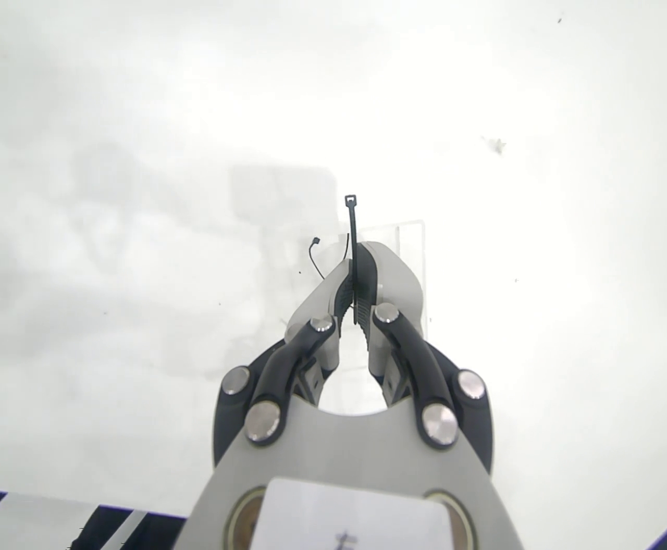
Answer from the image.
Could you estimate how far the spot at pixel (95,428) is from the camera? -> Roughly 0.185 m
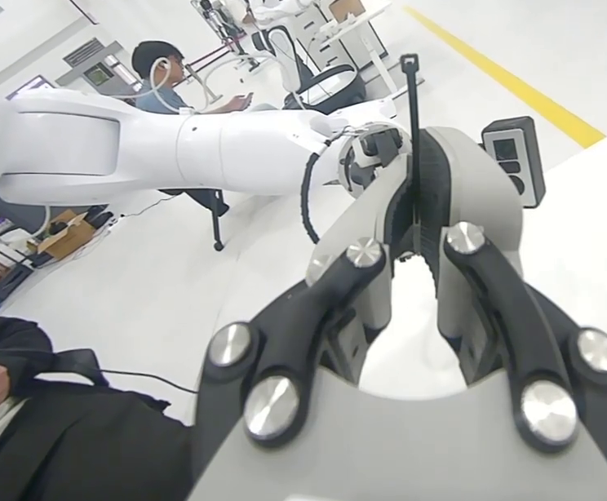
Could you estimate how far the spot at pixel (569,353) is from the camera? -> Roughly 0.066 m
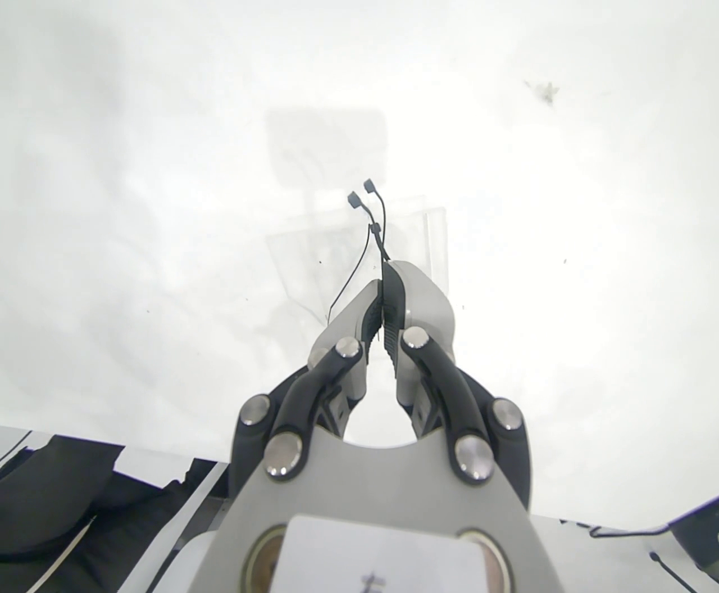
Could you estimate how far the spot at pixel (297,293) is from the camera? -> Roughly 0.187 m
